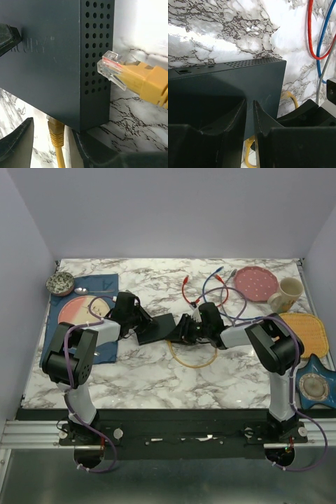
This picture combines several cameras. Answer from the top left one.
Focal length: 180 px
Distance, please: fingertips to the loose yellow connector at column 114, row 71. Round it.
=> Distance is 8 cm.
